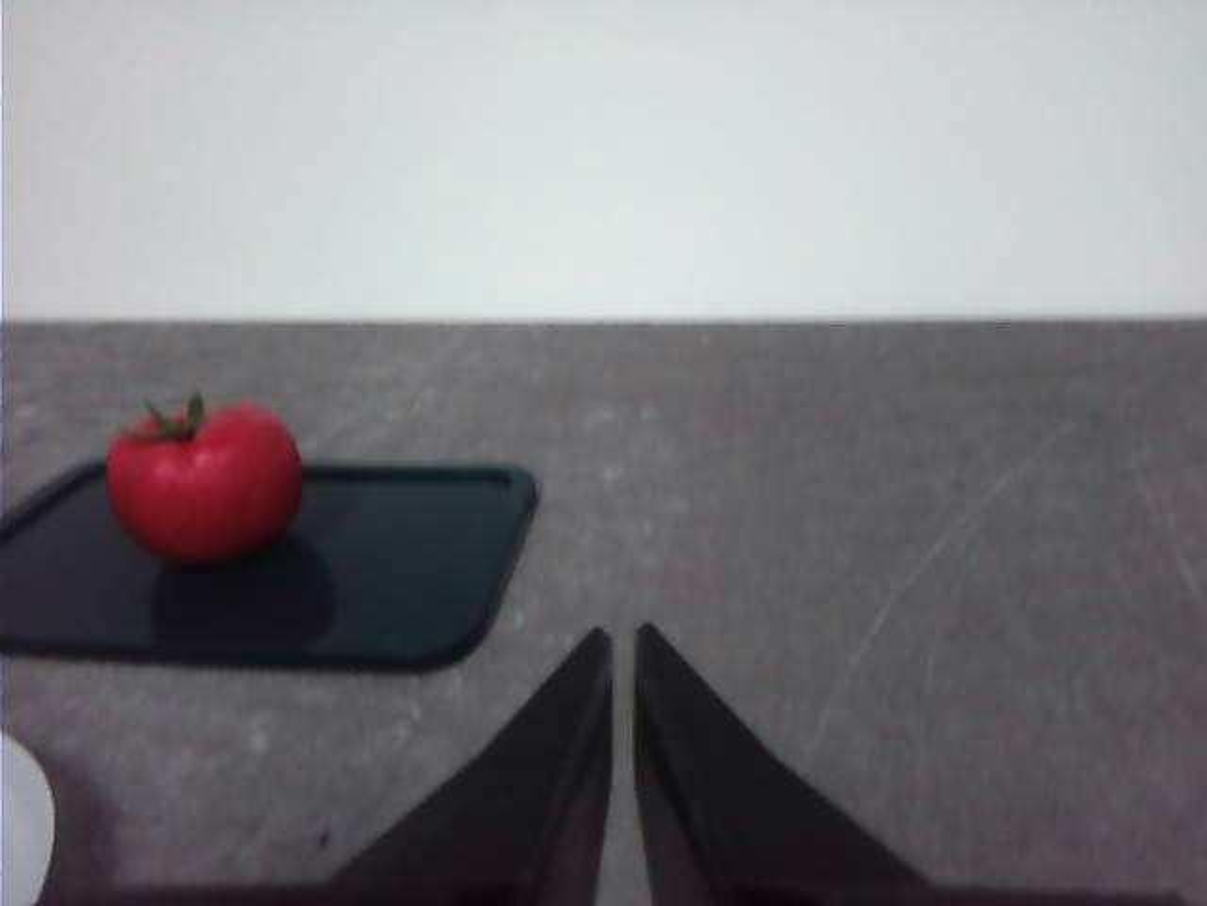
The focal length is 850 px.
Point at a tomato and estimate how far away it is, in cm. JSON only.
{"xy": [204, 482], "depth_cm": 36.9}
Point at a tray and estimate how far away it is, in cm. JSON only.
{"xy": [417, 569], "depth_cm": 39.2}
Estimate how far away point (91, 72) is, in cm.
66.5
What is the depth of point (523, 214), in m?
0.69
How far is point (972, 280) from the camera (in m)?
0.68
